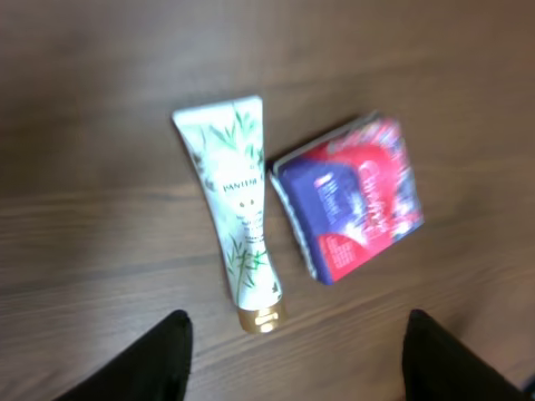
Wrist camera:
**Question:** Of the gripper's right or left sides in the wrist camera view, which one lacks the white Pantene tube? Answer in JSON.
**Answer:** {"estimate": "right"}

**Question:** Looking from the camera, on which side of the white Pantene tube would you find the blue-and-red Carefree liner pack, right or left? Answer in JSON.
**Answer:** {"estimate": "right"}

